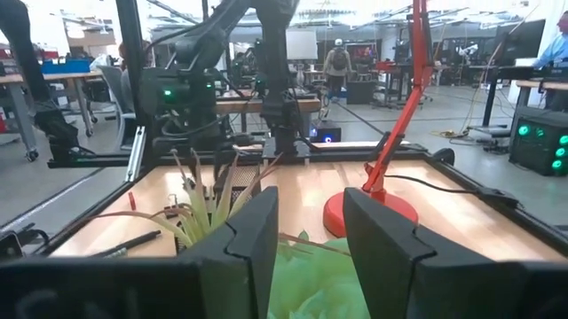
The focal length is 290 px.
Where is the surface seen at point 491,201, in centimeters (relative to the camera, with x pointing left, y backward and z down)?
(-36.8, -51.0, 7.6)

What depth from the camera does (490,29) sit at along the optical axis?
14.899 ft

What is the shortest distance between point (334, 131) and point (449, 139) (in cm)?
198.6

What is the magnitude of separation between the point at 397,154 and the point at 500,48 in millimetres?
3633

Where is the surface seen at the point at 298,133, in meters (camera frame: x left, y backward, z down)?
(-0.038, -0.764, -0.068)

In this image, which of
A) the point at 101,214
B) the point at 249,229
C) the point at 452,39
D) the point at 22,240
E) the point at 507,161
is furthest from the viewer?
the point at 452,39

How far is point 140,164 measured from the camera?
70.8cm

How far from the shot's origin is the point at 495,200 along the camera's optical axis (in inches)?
19.71

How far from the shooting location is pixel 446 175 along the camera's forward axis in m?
0.655

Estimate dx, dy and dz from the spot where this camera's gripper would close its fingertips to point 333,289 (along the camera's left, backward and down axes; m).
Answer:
(-0.013, -0.029, 0.044)

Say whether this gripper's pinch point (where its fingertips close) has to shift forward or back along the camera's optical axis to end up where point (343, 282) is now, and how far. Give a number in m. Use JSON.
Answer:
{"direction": "forward", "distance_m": 0.031}

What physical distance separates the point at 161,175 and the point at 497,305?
73.5 centimetres

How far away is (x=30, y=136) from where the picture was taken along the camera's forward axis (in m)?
3.561

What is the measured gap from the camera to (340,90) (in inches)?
200.86

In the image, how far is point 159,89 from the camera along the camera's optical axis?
45.9cm

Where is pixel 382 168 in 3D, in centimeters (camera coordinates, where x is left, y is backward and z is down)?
(-15.7, -46.0, 1.6)

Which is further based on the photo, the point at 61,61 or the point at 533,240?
the point at 61,61

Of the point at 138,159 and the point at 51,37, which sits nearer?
the point at 138,159

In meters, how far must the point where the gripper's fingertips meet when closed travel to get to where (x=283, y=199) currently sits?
0.459

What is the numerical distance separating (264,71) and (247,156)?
222mm

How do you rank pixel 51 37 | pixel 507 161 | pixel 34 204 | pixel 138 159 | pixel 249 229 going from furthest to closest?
pixel 51 37, pixel 507 161, pixel 34 204, pixel 138 159, pixel 249 229

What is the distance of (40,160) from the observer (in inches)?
151.85

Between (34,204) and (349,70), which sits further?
(349,70)

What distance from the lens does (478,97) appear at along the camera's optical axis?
4741 millimetres

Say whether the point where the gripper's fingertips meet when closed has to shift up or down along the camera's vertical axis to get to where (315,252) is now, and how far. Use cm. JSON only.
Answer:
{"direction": "down", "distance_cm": 3.2}

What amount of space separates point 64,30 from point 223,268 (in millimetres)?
5580

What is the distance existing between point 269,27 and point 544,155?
11.493 ft
